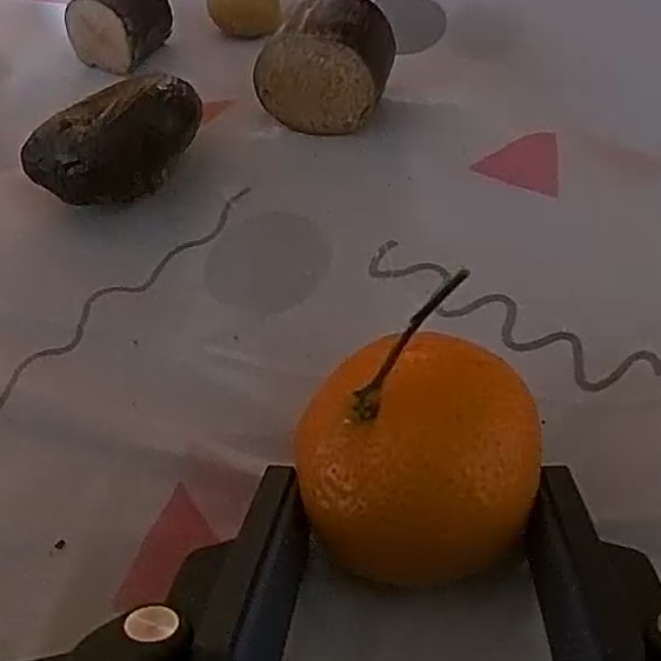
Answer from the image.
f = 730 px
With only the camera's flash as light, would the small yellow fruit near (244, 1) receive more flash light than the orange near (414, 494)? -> No
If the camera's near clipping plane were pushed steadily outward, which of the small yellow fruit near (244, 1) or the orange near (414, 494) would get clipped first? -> The orange
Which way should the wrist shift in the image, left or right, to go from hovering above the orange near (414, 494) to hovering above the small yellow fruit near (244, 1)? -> Left
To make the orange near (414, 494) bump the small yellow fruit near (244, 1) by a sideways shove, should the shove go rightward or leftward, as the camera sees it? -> Leftward
